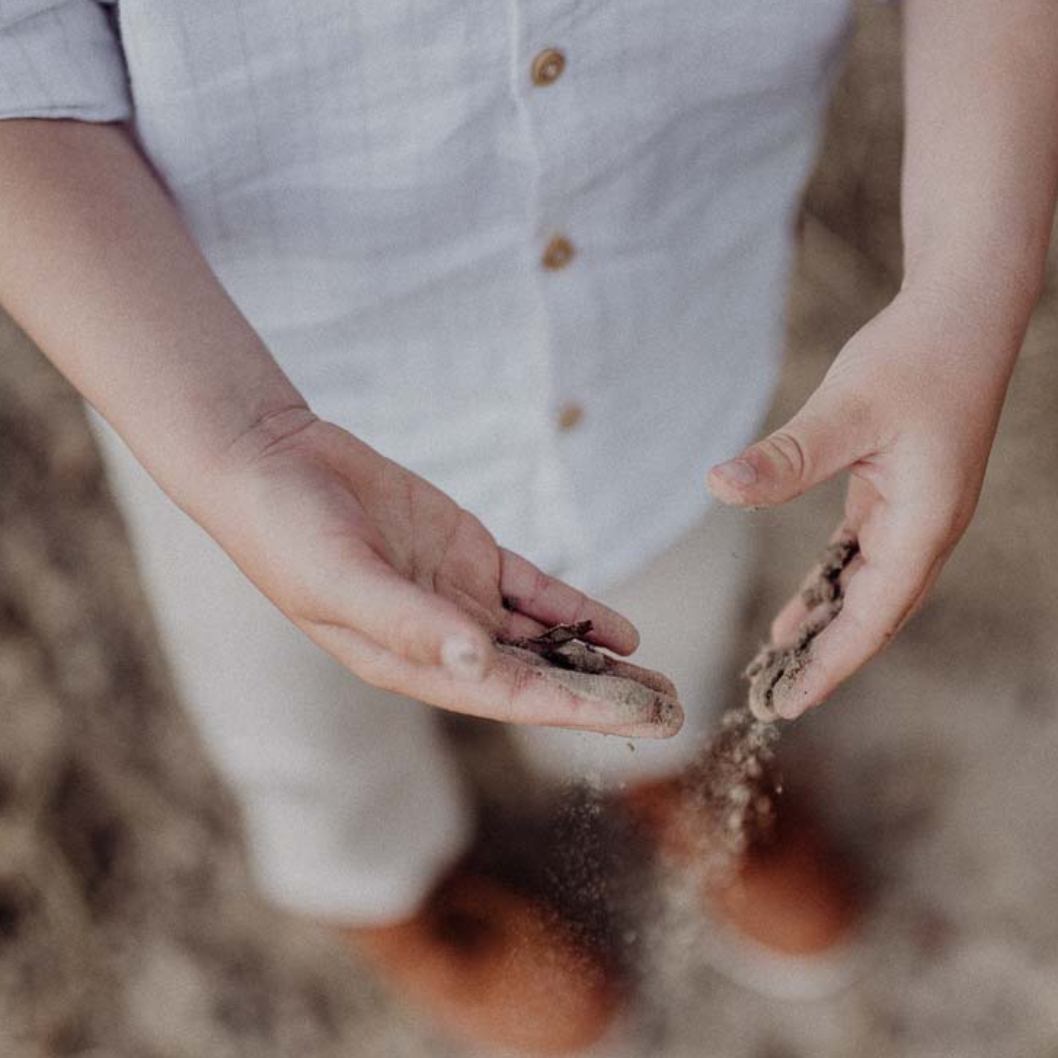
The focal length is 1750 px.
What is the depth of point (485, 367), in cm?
57.8
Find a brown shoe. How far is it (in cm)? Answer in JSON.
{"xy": [502, 983], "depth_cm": 84.1}
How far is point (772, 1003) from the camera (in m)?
0.890
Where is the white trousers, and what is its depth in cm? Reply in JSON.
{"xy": [384, 748], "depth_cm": 74.1}
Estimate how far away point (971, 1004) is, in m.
0.879
